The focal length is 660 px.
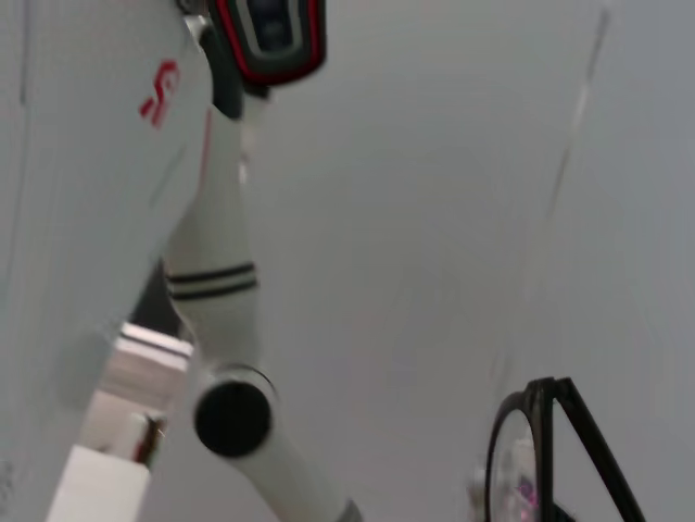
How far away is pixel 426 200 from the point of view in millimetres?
772

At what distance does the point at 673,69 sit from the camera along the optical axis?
0.790 m

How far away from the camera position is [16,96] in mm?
188

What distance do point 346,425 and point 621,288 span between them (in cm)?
35.6

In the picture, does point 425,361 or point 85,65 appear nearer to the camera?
point 85,65

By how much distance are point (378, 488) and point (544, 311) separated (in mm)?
279

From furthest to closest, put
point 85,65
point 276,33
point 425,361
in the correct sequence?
point 425,361 → point 276,33 → point 85,65

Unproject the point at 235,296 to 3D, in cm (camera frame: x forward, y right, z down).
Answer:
(48.6, -8.9, 2.4)

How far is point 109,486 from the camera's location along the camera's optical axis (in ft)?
3.560

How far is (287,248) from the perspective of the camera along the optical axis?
30.00 inches

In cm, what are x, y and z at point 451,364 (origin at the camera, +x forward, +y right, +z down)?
(76.0, 11.1, 11.7)

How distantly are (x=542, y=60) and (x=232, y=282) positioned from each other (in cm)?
50.6

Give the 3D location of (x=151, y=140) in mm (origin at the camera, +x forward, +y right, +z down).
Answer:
(283, -87, -52)

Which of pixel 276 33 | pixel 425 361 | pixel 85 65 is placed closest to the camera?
pixel 85 65

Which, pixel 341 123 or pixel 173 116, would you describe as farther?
pixel 341 123

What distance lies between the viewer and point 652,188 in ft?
2.563

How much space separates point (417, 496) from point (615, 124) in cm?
49.1

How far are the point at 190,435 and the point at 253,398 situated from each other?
304 millimetres

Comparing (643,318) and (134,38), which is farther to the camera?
(643,318)

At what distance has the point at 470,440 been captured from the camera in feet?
2.478

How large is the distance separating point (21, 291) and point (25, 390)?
52 millimetres

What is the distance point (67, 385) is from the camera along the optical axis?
300 millimetres

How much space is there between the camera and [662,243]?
77.7 cm
